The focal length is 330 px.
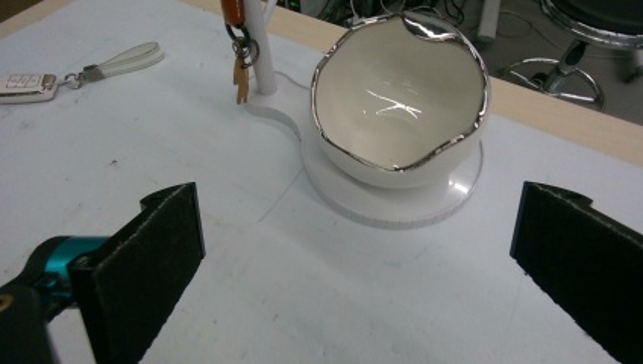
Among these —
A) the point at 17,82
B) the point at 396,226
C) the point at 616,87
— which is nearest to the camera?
the point at 396,226

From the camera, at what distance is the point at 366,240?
0.269 m

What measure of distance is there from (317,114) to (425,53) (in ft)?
0.298

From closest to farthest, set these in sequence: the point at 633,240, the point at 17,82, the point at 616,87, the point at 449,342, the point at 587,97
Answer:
the point at 633,240, the point at 449,342, the point at 17,82, the point at 587,97, the point at 616,87

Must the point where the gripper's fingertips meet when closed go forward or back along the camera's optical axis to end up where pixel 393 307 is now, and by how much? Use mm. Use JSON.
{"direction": "forward", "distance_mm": 129}

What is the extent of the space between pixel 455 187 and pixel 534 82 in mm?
1131

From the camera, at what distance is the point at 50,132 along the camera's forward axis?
13.54 inches

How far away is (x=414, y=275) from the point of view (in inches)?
9.96

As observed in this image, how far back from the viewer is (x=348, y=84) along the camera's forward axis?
0.913 ft

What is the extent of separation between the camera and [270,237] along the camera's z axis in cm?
27.3

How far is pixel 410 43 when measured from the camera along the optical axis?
0.246 metres

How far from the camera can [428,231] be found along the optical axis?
27.2 cm

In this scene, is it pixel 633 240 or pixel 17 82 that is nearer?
pixel 633 240

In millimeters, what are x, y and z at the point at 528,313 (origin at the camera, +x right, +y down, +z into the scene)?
(150, 95, 236)

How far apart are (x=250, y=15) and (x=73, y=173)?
22.5 centimetres

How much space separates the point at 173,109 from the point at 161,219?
322 mm

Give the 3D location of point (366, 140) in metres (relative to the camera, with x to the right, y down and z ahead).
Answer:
(0.041, -0.038, 0.301)

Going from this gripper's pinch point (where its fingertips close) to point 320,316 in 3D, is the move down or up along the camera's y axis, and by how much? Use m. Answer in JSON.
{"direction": "down", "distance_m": 0.091}

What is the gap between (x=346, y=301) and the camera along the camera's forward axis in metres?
0.244

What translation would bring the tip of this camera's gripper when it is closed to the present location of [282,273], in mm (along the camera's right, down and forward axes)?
(-39, 65, 144)

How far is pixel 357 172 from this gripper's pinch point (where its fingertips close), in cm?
13.3

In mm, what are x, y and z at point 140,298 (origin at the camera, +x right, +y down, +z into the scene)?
(-36, 23, 65)

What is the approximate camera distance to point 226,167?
0.312 meters

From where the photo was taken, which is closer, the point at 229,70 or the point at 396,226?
the point at 396,226

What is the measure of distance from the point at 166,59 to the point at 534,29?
1.595 m

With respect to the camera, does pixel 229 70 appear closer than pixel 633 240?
No

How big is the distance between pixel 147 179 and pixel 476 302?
0.299 m
